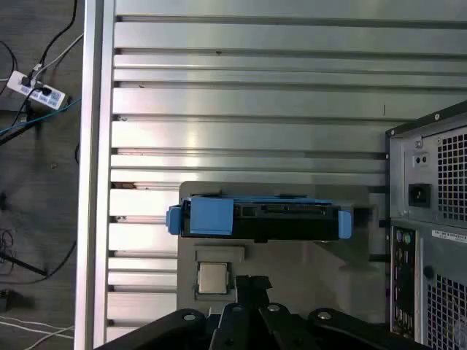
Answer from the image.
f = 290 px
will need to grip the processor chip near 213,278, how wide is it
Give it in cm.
Approx. 3.5 cm.
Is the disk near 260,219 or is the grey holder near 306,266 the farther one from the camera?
The grey holder.
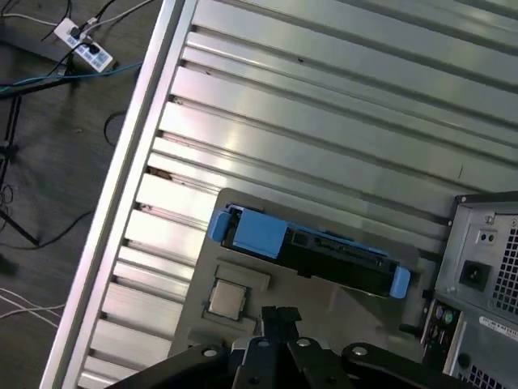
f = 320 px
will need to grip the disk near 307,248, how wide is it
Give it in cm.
Approx. 2.7 cm.
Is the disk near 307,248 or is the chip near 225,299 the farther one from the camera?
The chip.
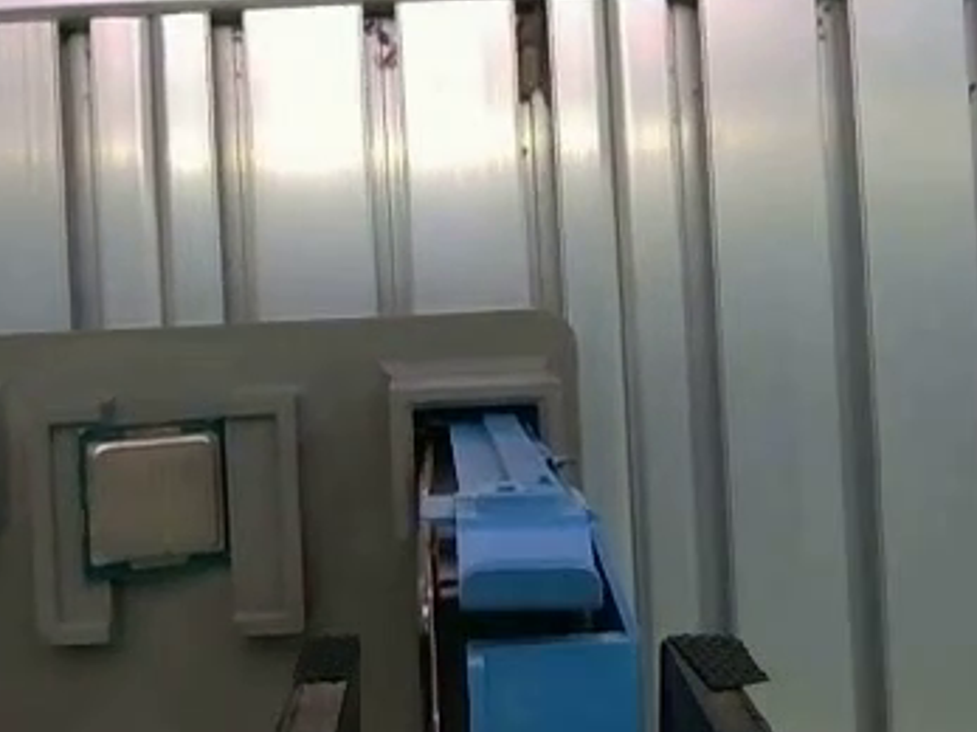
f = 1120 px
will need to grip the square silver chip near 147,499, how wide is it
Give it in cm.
Approx. 3.2 cm.
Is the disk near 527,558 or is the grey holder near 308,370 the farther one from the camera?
The grey holder.
